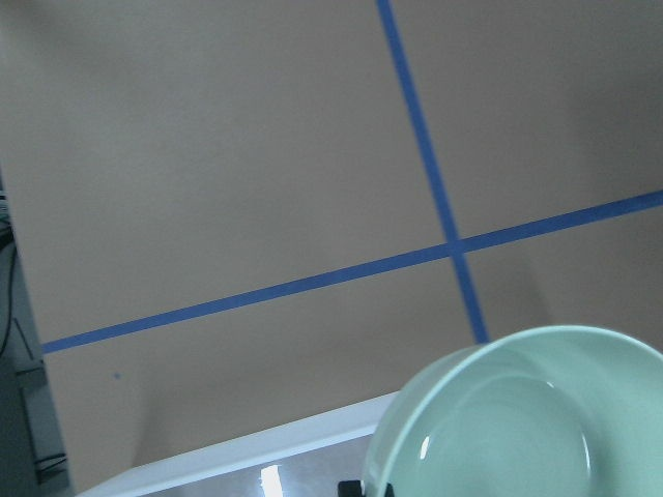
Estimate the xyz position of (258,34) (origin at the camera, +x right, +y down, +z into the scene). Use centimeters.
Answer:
(-5.9, -17.5, 38.8)

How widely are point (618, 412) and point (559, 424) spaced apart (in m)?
0.025

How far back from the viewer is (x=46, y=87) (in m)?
0.448

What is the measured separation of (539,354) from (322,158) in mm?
225

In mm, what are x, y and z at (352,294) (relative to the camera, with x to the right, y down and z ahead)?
(16, 33, 367)

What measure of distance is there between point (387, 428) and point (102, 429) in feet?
1.164

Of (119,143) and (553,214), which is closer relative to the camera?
(553,214)

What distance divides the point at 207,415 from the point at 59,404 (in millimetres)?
153

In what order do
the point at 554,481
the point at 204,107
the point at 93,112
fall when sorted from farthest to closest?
the point at 93,112 > the point at 204,107 > the point at 554,481

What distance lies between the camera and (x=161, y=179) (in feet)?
1.358

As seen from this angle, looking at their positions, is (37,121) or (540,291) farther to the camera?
(37,121)

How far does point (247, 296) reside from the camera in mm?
392

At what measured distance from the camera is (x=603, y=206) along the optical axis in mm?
319

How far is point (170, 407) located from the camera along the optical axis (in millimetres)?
412

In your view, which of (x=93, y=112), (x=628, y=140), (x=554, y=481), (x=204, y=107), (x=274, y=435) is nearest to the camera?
(x=554, y=481)

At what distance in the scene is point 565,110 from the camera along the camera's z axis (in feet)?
1.068

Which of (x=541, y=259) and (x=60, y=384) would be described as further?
(x=60, y=384)

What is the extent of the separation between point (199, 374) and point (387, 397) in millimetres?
161

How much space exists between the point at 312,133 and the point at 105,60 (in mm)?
210

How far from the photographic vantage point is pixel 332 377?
1.221 feet

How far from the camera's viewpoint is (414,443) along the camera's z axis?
20.8 cm

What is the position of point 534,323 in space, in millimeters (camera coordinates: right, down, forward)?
(139, 50, 332)

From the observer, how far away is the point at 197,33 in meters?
0.404
